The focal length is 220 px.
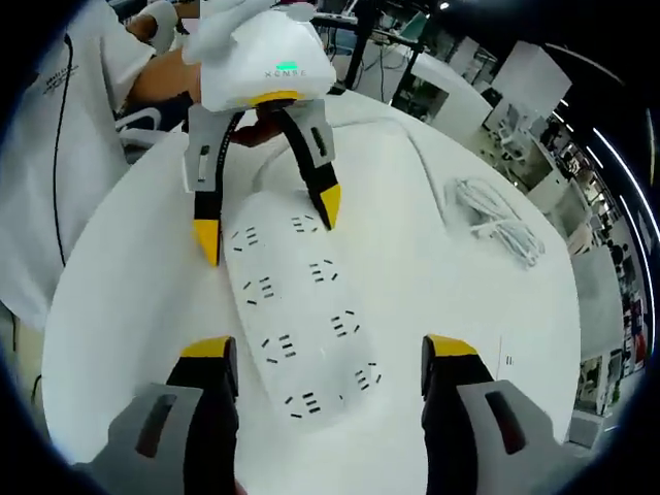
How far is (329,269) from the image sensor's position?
6.83 inches

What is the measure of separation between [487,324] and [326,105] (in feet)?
1.468

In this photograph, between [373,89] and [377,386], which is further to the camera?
[373,89]

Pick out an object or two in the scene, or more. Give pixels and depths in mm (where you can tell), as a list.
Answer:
- white shirt (62, 155)
- strip (300, 308): 150 mm

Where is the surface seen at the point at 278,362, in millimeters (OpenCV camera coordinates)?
(-35, 79, 133)

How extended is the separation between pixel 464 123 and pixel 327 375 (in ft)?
7.165

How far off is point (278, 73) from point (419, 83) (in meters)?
2.230

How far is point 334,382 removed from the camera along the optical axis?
0.130m

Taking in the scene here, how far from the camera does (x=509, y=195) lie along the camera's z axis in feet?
1.308

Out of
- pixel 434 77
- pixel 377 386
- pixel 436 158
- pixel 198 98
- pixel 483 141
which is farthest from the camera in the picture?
pixel 483 141

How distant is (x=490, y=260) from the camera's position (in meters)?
0.266

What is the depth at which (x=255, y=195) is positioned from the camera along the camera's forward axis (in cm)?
18.5

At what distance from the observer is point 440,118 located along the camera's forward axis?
152.1cm

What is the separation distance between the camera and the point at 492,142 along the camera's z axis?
2163 mm

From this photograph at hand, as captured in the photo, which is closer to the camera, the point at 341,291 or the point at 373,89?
the point at 341,291

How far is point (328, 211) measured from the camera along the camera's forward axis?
0.199m

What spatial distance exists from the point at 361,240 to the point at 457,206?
0.193 meters

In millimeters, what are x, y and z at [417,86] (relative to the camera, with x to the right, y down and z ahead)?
(836, -1544, 1524)
